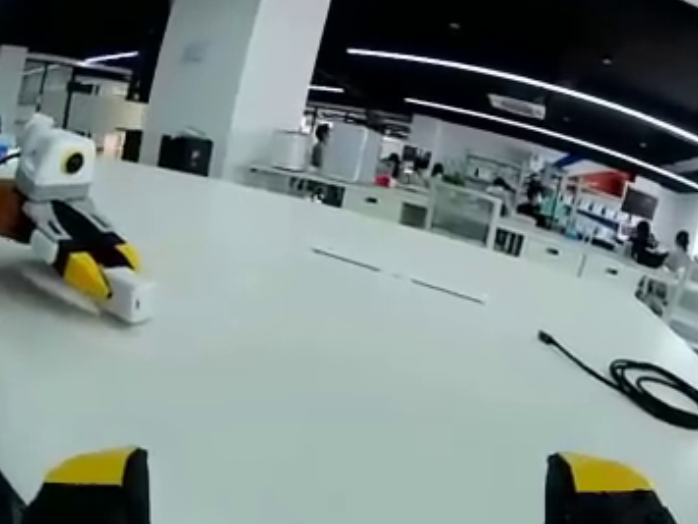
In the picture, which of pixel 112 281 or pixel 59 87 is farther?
pixel 59 87

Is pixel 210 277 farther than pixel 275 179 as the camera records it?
No

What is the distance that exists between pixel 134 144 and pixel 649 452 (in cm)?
429.1

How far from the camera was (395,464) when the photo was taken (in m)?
0.222

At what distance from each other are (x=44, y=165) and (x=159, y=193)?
0.738 meters

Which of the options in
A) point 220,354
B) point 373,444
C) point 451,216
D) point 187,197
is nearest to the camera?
point 373,444

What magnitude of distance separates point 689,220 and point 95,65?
9869mm

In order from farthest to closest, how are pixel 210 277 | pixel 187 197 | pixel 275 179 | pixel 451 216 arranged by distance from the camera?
1. pixel 275 179
2. pixel 451 216
3. pixel 187 197
4. pixel 210 277

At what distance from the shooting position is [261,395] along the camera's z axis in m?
0.263

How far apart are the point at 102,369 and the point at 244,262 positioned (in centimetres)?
32.3

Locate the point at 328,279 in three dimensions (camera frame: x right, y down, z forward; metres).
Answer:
(-0.027, 0.024, 0.558)

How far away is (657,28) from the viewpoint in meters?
2.255

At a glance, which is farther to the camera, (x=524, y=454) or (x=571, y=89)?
(x=571, y=89)

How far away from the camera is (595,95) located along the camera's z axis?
13.976 ft

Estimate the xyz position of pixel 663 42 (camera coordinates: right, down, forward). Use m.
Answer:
(2.674, -1.910, 2.398)

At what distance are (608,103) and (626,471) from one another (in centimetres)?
554.3

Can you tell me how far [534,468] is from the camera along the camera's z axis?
23.2cm

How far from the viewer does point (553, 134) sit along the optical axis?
5238 millimetres

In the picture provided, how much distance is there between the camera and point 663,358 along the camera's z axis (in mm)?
514

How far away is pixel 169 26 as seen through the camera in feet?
10.337

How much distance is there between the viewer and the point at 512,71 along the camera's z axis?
4420mm

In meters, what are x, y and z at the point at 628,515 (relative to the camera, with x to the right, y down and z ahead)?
(0.064, 0.057, 0.065)

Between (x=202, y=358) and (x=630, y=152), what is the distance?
22.031ft
